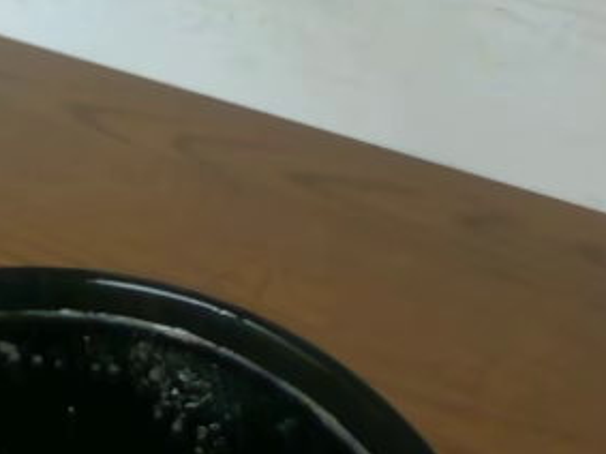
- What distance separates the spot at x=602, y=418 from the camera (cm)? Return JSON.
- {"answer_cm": 37}
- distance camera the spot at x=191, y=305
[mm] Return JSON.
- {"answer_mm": 356}
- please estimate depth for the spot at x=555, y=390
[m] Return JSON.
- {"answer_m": 0.38}
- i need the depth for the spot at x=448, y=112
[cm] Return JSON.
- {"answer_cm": 59}
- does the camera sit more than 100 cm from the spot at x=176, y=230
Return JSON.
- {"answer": false}
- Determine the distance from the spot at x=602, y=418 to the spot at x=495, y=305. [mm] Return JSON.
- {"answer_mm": 96}
